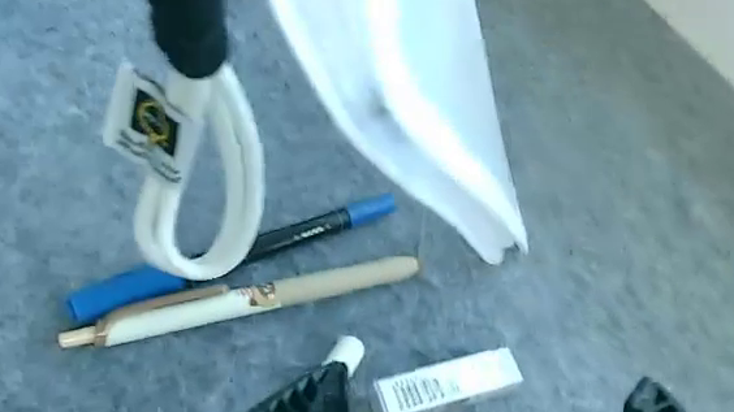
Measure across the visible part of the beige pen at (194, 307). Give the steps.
Physical size ≈ 13.8 cm
Edges: (59, 338), (416, 258)
Size in pixels = √((416 - 59)² + (338 - 258)²) = 366 px
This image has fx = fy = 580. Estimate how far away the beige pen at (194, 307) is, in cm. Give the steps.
Depth = focal length · physical size / size in pixels = 580 · 13.8 / 366 = 21.9 cm
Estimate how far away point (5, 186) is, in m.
0.23
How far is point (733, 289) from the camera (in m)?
0.31
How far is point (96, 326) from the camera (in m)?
0.20
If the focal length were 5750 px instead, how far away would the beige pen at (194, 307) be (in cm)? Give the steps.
Depth = focal length · physical size / size in pixels = 5750 · 13.8 / 366 = 216.8 cm
